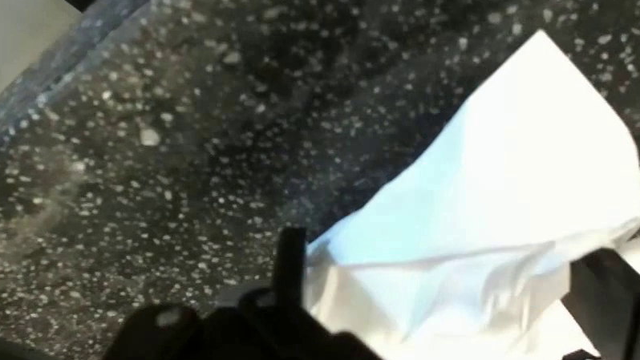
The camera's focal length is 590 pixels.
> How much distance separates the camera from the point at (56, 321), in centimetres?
about 20.6 centimetres
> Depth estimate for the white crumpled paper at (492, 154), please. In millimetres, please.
about 139 millimetres
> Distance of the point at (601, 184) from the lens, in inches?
about 5.5 inches
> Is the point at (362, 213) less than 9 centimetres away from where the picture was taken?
no
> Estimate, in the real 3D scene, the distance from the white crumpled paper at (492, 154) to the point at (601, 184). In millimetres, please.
about 27 millimetres
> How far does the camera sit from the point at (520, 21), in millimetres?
about 122 millimetres
